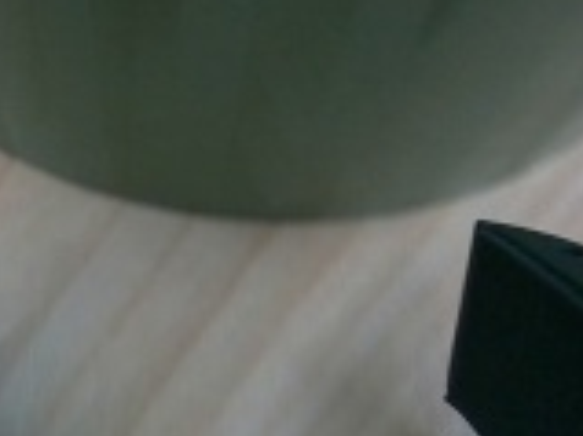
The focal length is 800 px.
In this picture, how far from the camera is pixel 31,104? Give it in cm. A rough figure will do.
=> I'd say 11 cm.
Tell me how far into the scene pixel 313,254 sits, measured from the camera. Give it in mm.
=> The depth is 126 mm.
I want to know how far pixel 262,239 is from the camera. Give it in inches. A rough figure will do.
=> 5 in.
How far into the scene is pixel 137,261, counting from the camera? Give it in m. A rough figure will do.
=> Depth: 0.12 m.
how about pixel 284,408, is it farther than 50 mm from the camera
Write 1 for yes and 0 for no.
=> 1
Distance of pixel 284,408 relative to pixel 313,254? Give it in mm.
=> Close to 25 mm.
